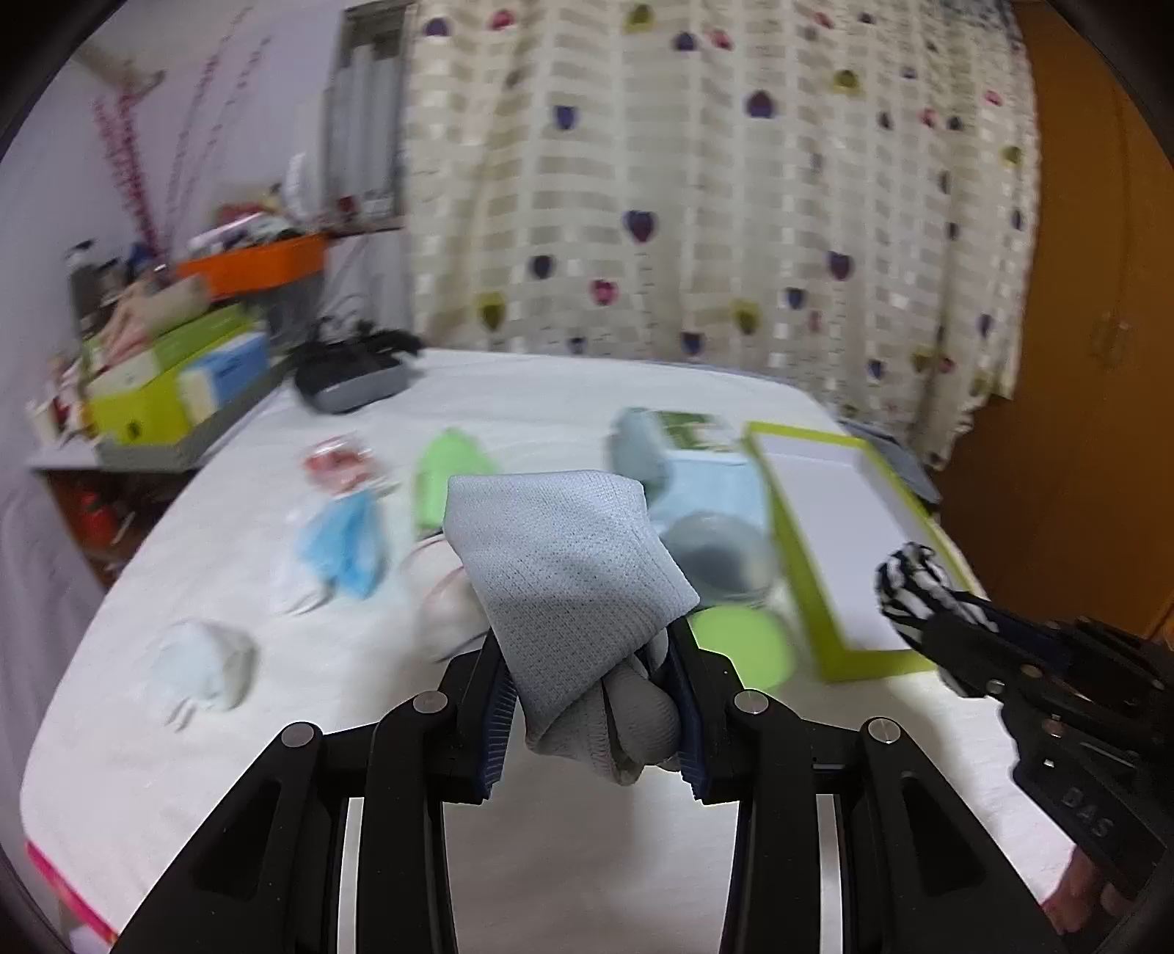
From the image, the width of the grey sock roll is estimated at 4cm.
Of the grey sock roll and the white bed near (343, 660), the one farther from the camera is the white bed.
